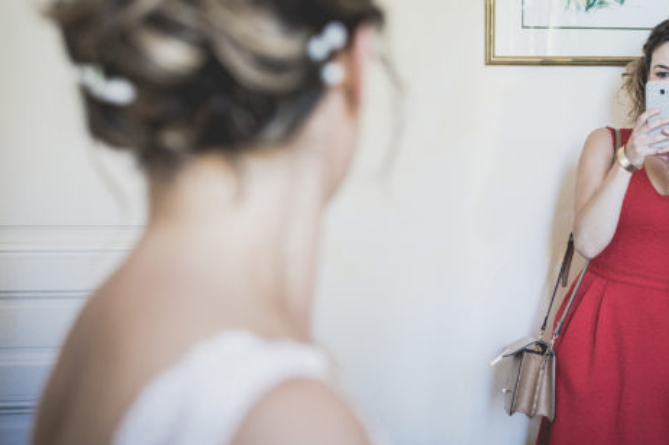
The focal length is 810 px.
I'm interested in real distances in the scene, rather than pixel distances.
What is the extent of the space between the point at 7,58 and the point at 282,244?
187 centimetres

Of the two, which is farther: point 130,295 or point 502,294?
point 502,294

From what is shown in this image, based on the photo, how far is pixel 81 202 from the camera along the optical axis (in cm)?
229

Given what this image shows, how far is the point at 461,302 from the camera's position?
2.45 metres

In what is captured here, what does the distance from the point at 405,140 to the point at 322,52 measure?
179 centimetres

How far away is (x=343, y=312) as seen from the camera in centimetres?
242

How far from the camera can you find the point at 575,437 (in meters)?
1.98

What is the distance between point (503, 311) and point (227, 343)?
201 centimetres

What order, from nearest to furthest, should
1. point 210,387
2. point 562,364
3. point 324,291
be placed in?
point 210,387, point 562,364, point 324,291

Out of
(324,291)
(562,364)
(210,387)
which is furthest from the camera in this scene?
(324,291)

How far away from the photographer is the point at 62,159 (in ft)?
7.47

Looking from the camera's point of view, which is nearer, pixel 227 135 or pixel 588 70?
pixel 227 135

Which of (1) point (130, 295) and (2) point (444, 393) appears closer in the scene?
(1) point (130, 295)

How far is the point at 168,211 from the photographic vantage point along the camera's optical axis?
63 cm

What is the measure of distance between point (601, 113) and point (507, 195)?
38cm

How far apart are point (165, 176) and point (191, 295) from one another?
0.10 meters

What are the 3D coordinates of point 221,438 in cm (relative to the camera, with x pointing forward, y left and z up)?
(52, 7, -14)

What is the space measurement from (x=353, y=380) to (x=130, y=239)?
77 cm

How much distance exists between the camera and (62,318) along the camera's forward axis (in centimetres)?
231

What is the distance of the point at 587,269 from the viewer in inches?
80.9

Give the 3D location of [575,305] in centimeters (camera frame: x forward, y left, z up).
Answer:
(205, -62, -21)

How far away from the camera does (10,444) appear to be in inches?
90.9

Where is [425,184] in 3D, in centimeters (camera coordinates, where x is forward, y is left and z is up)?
(240, -27, 11)
